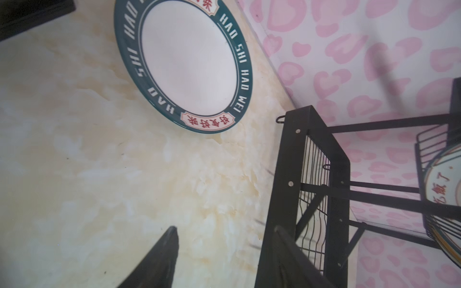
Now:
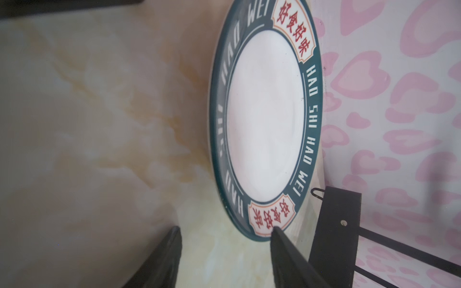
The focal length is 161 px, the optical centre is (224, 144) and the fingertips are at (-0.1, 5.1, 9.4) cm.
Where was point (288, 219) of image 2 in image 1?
[227, 125]
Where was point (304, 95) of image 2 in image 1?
[226, 39]
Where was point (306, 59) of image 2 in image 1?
[214, 11]
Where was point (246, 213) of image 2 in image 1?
[178, 114]
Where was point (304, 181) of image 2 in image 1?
[243, 102]
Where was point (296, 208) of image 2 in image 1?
[236, 119]
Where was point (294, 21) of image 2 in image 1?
out of view
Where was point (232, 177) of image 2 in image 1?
[159, 94]
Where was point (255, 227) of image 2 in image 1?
[187, 123]
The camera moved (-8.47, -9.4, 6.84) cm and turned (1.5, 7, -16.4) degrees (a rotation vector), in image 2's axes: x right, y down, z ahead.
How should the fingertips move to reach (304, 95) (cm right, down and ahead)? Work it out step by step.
Same point in image 1: (226, 39)
Lens distortion: small
Without the rotation = (226, 39) rotated by (-1.5, -7, 16.4) degrees = (235, 47)
Shift in x = 235 − 304 = -69 px
Pixels from centre = 235 − 224 = 11 px
Depth = (focal length × move right − pixels from centre × move ahead) / shift = (161 × (-8.47) − 11 × 6.84) / (-69) = (-1363.67 − 75.24) / (-69) = -1438.91 / (-69) = 20.9 cm
Right of the camera ≈ 10.4 cm
Down from the camera ≈ -5.9 cm
From the fingertips = (right, down, depth) − fingertips = (10.4, -5.9, 20.9) − (-0.1, 5.1, 9.4) = (10.5, -11.0, 11.5) cm
If I closed now, would that point be between the fingertips? no
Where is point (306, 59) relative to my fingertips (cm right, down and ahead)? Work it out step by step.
Same point in image 1: (214, 11)
Lens distortion: small
Without the rotation = (214, 11) rotated by (-1.5, -7, 16.4) degrees = (232, 18)
Shift in x = 232 − 306 = -74 px
Pixels from centre = 232 − 224 = 8 px
Depth = (focal length × move right − pixels from centre × move ahead) / shift = (161 × (-8.47) − 8 × 6.84) / (-74) = (-1363.67 − 54.72) / (-74) = -1418.39 / (-74) = 19.2 cm
Right of the camera ≈ 9.8 cm
Down from the camera ≈ -9.4 cm
From the fingertips = (right, down, depth) − fingertips = (9.8, -9.4, 19.2) − (-0.1, 5.1, 9.4) = (9.9, -14.5, 9.8) cm
If I closed now, would that point be between the fingertips? no
